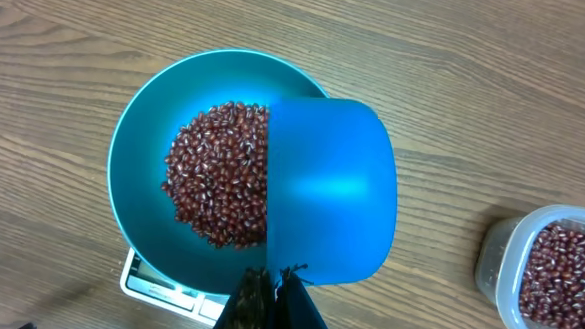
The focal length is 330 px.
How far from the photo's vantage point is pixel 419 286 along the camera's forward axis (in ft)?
1.060

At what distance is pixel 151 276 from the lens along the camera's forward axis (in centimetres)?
29.3

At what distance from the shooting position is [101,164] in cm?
31.0

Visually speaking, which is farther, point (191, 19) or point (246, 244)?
point (191, 19)

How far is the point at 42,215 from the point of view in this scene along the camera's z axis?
1.000 ft

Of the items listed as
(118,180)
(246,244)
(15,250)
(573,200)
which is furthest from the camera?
(573,200)

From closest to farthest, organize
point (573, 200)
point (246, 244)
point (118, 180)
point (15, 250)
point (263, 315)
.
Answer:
point (263, 315)
point (118, 180)
point (246, 244)
point (15, 250)
point (573, 200)

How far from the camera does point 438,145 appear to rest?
33.0 cm

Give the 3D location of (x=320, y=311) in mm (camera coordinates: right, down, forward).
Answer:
(27, 144, 317)

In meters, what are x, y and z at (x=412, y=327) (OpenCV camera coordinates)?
(0.118, 0.161, 0.321)

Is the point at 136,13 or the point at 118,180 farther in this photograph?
the point at 136,13

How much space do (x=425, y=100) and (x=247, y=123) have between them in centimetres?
18.5

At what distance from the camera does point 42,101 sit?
309mm

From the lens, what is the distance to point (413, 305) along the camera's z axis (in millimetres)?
322

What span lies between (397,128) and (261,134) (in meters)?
0.145

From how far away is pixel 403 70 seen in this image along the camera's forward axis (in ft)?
1.089

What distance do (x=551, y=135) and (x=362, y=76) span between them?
7.92 inches

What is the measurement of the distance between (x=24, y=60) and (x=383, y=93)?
0.359 meters

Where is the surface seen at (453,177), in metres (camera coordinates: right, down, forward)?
(0.161, 0.013, 0.330)

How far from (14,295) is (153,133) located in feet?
0.749

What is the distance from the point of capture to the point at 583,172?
338 millimetres

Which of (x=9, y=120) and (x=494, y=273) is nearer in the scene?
(x=494, y=273)

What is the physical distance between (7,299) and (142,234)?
0.671 feet
